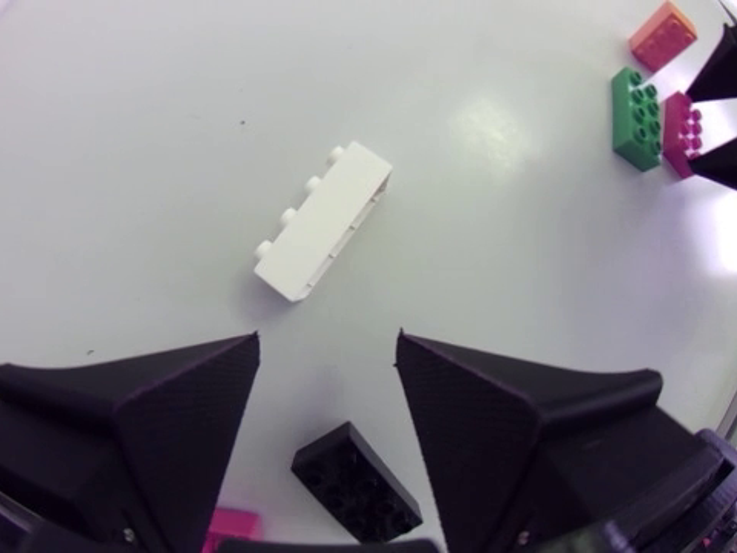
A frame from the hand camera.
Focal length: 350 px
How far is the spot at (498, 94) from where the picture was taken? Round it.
About 0.16 m
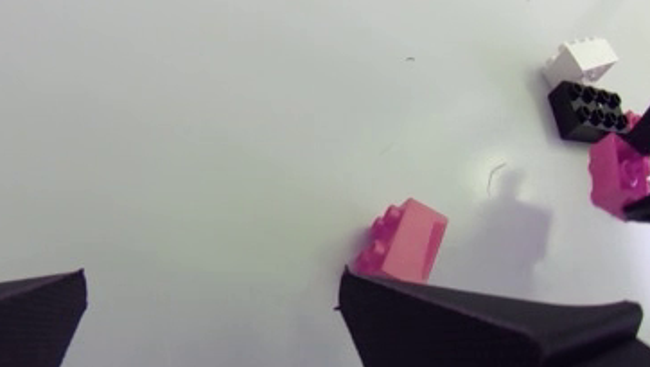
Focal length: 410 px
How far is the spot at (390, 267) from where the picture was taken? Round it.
About 0.15 m
